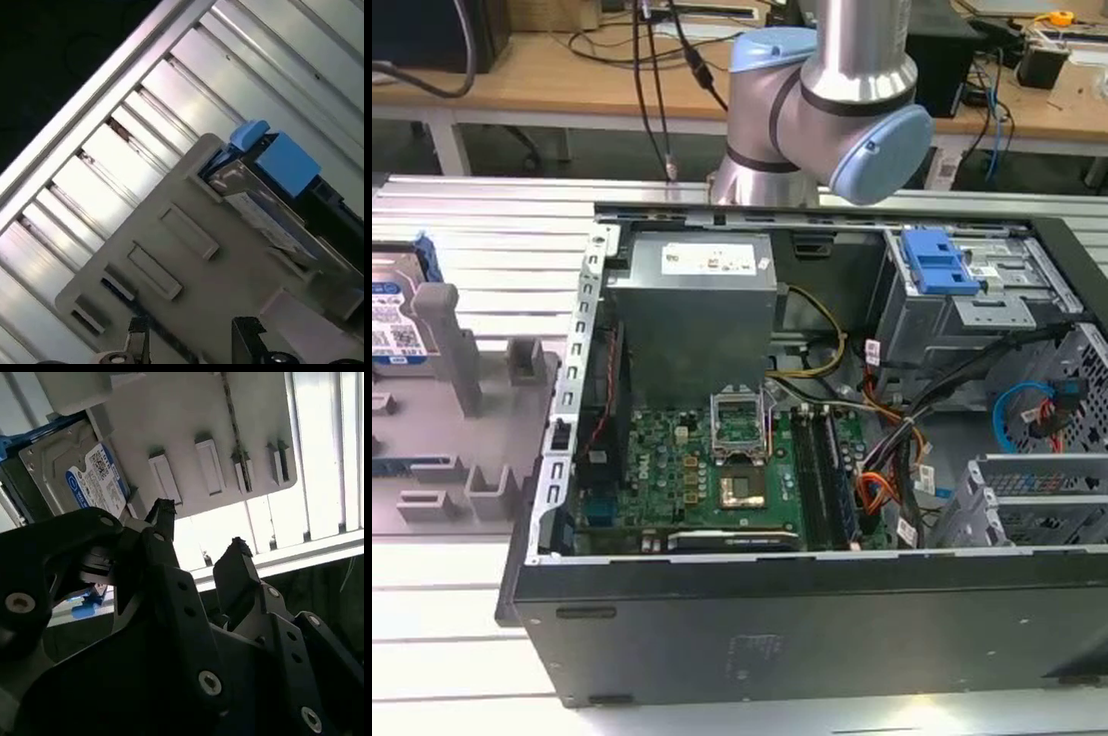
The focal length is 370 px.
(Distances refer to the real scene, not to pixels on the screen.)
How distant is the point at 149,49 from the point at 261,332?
279 mm

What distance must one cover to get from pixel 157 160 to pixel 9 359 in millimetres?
222

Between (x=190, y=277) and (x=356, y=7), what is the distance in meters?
0.292

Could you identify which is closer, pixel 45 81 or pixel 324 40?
pixel 324 40

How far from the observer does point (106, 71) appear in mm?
335

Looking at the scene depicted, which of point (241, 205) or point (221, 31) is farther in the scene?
point (221, 31)

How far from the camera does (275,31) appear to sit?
34.6 centimetres

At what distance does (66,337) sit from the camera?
0.321m

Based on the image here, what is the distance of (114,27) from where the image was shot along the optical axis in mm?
1164

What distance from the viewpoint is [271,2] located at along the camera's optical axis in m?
0.347

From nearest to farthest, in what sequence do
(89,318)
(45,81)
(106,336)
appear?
(89,318)
(106,336)
(45,81)

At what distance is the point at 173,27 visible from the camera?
1.121 ft

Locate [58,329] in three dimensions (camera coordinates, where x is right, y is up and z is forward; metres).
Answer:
(-0.110, -0.132, 0.321)

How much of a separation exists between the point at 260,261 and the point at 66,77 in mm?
1011

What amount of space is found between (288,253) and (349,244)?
0.106 metres

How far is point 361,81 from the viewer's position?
347mm

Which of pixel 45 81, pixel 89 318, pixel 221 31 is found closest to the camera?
pixel 89 318

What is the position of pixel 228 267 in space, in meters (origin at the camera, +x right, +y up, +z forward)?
(0.040, -0.075, 0.323)

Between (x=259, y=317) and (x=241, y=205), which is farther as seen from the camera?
(x=259, y=317)

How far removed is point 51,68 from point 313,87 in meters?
0.997

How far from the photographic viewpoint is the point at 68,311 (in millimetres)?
294

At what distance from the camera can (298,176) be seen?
0.584 feet

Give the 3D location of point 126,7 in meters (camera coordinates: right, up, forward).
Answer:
(-0.175, 0.551, 1.170)
